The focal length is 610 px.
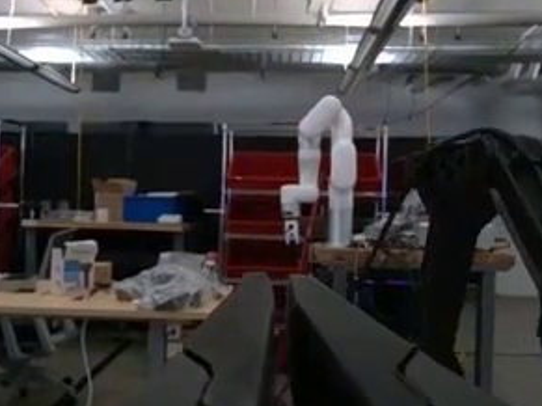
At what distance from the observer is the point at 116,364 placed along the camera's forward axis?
3.93 metres

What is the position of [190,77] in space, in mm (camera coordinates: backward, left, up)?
(-5088, 687, 1067)

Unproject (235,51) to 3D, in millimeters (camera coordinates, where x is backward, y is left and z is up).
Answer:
(-4807, 290, 1212)

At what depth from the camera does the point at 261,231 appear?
422.9 cm

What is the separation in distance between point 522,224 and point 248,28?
4518 mm

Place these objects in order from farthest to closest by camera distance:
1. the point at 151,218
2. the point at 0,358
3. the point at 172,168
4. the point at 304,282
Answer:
1. the point at 172,168
2. the point at 151,218
3. the point at 0,358
4. the point at 304,282

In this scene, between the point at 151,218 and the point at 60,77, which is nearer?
the point at 151,218

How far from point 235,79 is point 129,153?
1.09 m

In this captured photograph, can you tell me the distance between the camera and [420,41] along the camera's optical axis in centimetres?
486.4

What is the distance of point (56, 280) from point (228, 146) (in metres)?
2.44

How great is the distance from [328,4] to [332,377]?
4871 mm

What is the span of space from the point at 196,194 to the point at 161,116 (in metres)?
0.79

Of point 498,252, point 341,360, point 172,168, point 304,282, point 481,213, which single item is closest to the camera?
point 341,360

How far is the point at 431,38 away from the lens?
486.8 cm

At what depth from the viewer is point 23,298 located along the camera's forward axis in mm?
2254

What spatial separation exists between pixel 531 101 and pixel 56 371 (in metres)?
4.28

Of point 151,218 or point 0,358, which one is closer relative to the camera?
point 0,358

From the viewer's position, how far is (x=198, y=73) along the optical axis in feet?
16.71

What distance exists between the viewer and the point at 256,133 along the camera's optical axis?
187.72 inches

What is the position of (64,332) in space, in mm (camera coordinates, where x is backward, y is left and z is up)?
(-3349, 1176, -734)

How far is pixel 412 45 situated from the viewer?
4880 mm

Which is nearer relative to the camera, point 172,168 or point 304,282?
point 304,282

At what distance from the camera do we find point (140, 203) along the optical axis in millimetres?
4562
